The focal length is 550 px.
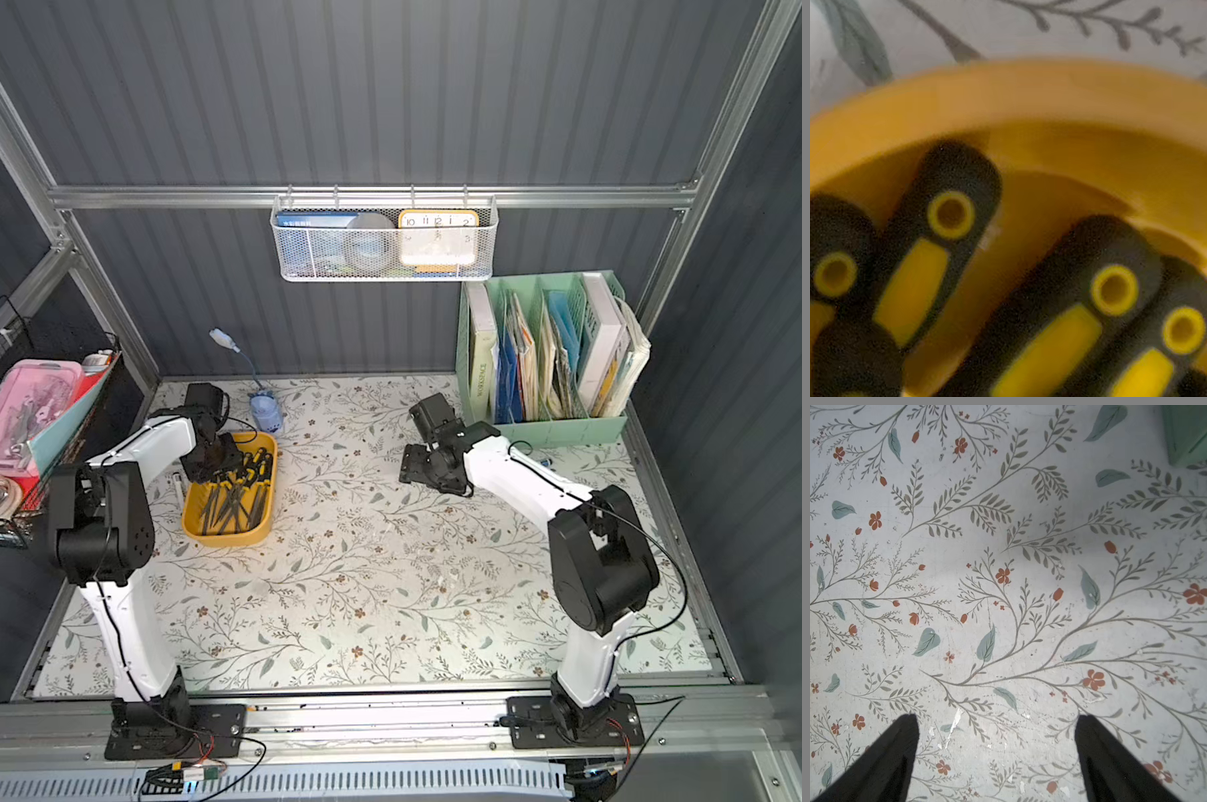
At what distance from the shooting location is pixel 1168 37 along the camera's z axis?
128 millimetres

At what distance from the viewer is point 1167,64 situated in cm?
12.9

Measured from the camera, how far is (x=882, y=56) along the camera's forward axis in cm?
11.0

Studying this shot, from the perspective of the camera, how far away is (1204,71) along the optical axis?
131mm

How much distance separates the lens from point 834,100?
0.356ft

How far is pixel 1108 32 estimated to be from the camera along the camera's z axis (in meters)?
0.124

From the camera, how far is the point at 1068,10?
120 millimetres
